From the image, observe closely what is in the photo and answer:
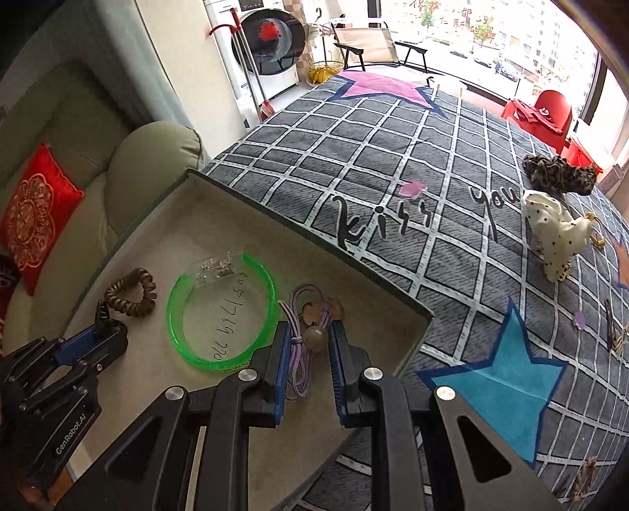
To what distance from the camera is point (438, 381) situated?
11.4 cm

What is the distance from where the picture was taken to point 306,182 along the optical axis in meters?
0.192

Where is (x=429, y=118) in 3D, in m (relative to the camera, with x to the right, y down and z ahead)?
(0.152, -0.187, 0.230)

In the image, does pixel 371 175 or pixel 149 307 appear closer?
pixel 149 307

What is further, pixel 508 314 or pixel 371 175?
pixel 371 175

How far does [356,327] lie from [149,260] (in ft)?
0.572

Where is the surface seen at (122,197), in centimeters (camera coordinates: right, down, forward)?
(-36.3, -14.0, 35.5)

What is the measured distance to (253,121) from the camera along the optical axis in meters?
1.097

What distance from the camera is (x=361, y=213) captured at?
0.560 ft

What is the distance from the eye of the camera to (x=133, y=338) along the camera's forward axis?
5.80 inches

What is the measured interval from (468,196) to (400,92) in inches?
8.96

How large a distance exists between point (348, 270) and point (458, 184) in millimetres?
147

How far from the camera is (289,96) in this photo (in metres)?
1.418

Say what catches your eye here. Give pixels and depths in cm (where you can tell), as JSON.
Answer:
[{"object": "purple hair tie", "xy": [299, 354]}, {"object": "checked bedspread", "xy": [354, 157], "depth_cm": 20.2}, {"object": "shallow box", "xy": [366, 275], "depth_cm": 11.6}]

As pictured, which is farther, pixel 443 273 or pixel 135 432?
pixel 443 273

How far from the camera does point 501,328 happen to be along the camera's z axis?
0.119 m

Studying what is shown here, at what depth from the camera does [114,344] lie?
12.8 centimetres

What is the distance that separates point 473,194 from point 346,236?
12.6cm
